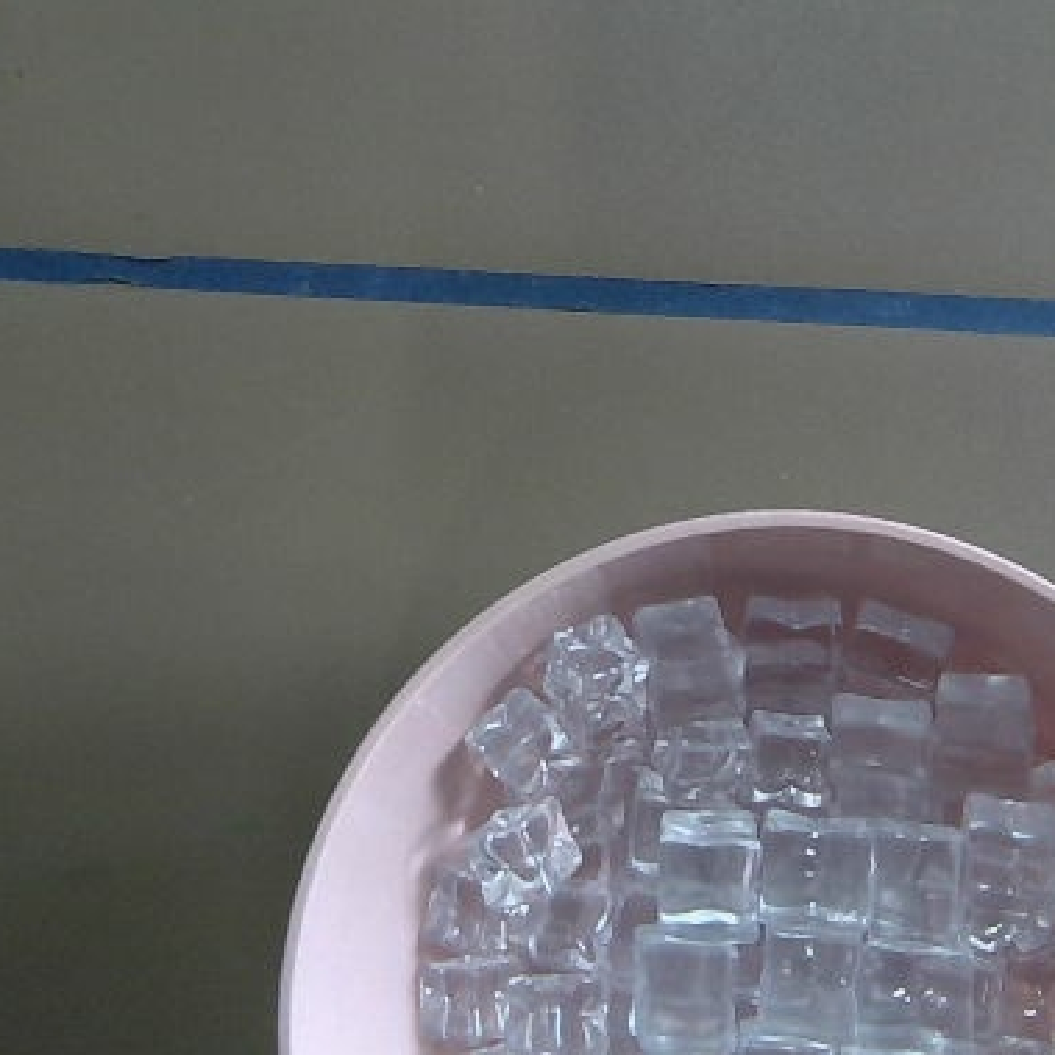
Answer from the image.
**Question:** How much is the width of the ice near x=708, y=889?
1. 0.01 m
2. 0.02 m
**Answer:** 2

**Question:** Work out how far the ice near x=708, y=889 is from the camera's viewpoint.
1. 0.16 m
2. 0.56 m
3. 0.30 m
4. 1.04 m
**Answer:** 3

